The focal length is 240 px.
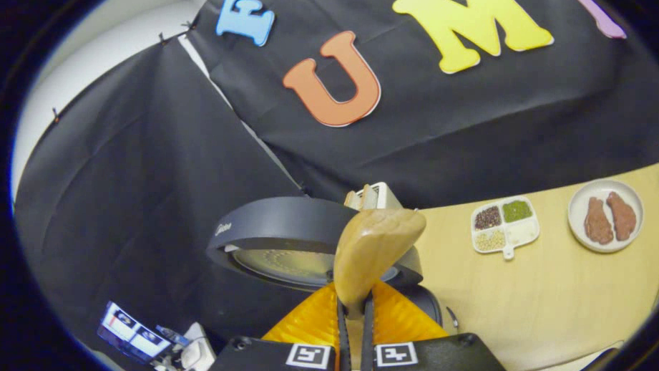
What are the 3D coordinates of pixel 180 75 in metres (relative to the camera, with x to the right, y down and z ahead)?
(-0.583, -0.476, 0.648)

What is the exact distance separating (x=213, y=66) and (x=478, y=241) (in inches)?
46.32

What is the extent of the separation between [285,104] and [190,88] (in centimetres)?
38.5

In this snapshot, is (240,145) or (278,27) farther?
(240,145)

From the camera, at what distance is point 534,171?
18.55 inches

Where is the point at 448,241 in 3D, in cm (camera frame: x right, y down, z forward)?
(29.2, 15.6, 50.1)

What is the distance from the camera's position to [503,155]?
513 mm

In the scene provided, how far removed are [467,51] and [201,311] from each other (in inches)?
61.64

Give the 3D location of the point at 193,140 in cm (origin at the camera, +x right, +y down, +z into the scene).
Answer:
(-50.2, -18.9, 72.6)

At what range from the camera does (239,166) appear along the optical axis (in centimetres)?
80.5

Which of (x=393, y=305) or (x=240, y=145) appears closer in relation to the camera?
(x=393, y=305)

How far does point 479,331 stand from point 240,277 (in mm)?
1056

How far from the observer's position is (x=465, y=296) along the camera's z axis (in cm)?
34.5

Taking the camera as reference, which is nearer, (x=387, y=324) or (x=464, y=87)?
(x=387, y=324)

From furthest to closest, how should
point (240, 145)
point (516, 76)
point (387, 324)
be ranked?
point (240, 145), point (516, 76), point (387, 324)

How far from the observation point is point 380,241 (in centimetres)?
8.8

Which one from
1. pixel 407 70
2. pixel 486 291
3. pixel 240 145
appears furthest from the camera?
pixel 240 145

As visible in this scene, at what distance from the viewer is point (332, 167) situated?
2.772ft

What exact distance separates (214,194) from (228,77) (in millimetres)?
542

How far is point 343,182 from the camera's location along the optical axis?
0.875m

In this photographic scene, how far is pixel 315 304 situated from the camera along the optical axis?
10.4cm

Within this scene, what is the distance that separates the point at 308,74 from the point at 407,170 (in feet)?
1.592

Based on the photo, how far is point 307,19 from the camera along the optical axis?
54.3cm
